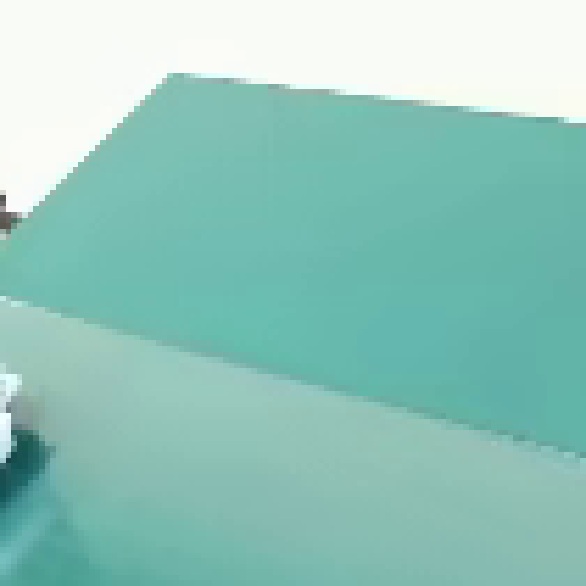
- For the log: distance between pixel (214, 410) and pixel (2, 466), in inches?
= 6.3
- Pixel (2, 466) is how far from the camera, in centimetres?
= 91.2
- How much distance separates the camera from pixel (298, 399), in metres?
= 0.896
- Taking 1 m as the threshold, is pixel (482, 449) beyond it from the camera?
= No
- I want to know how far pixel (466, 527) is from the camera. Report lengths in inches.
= 30.2
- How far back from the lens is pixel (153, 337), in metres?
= 0.992
